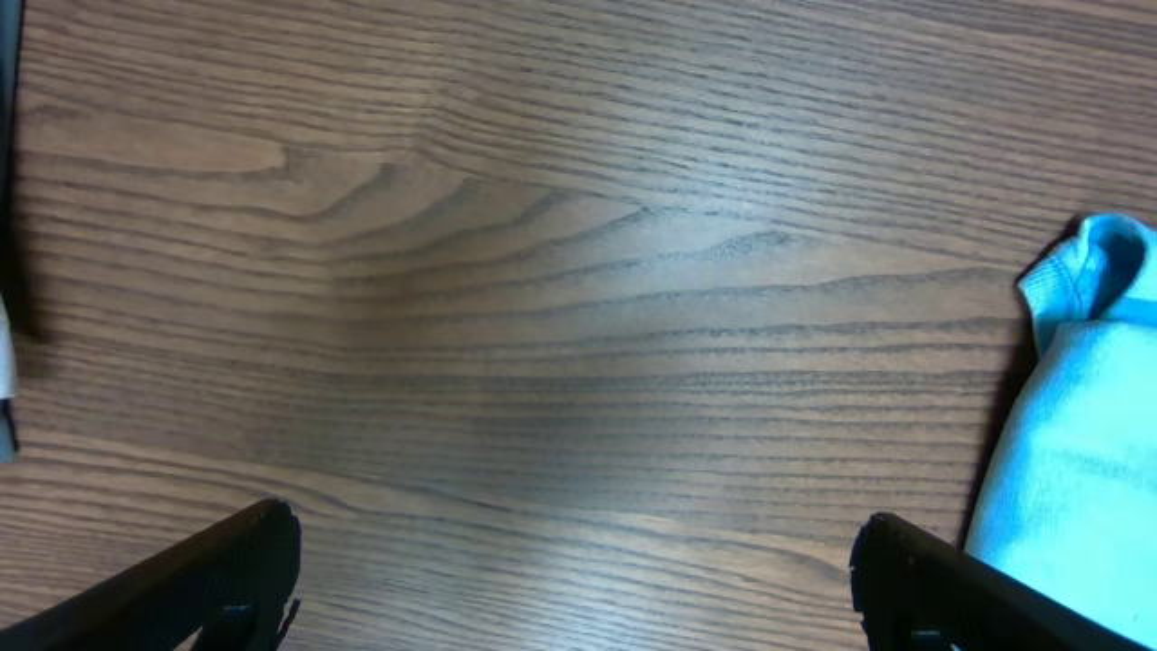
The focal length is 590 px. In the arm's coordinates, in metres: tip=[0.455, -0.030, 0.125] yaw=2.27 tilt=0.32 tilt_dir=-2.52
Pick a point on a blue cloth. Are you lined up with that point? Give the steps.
Blue cloth: at (1062, 532)
Where the gripper would land: (569, 371)
Error right in the image ≈ 0.181 m
Error up in the image ≈ -0.055 m
Image right, in the arm's axes = (cos(yaw), sin(yaw)) = (cos(2.27), sin(2.27)) = (-0.644, 0.765)
Image up, in the arm's axes = (-sin(yaw), cos(yaw)) = (-0.765, -0.644)
Move = error right · image right + error up · image up = 0.181 · (-0.644, 0.765) + (-0.055) · (-0.765, -0.644) = (-0.074, 0.174) m
Goal = tip + move = (0.455, -0.030) + (-0.074, 0.174) = (0.381, 0.144) m
Length of the move = √((-0.074)² + 0.174²) = 0.189 m
Lined up (within 0.02 m)? 0.189 ≥ 0.02, so no
